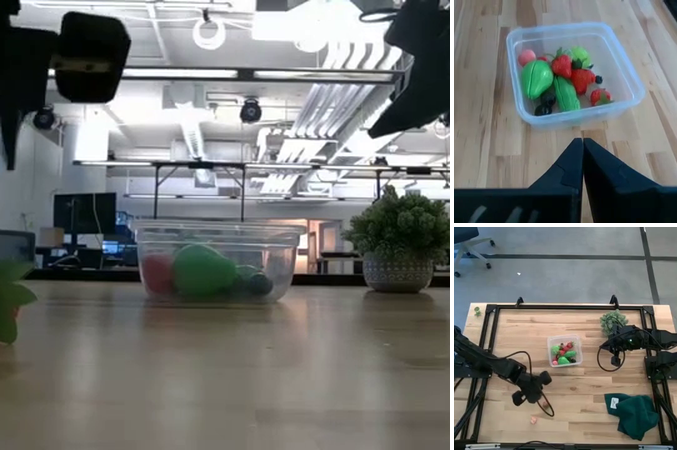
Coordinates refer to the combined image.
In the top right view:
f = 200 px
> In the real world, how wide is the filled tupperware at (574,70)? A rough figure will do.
0.17 metres.
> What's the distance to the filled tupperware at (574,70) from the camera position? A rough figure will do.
0.34 metres.
